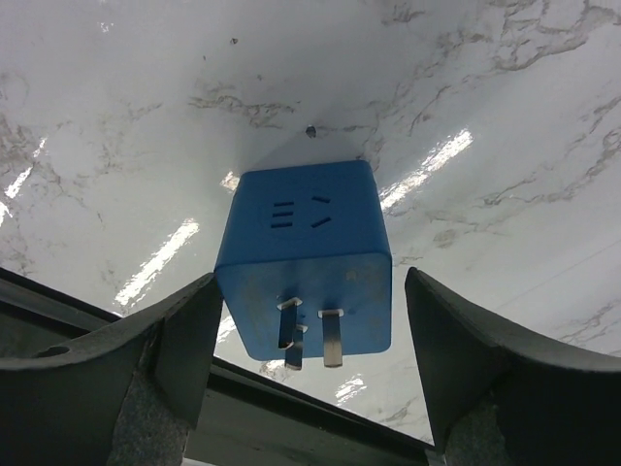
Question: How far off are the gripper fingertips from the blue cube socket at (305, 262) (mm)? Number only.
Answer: 27

